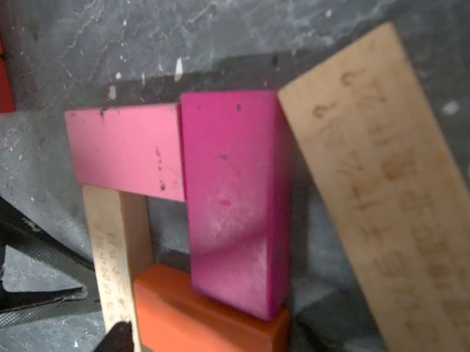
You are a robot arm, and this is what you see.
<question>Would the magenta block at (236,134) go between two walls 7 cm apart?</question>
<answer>yes</answer>
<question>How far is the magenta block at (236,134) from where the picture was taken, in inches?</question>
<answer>around 3.0 in</answer>
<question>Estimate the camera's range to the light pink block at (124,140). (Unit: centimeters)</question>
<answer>around 10.1 cm</answer>
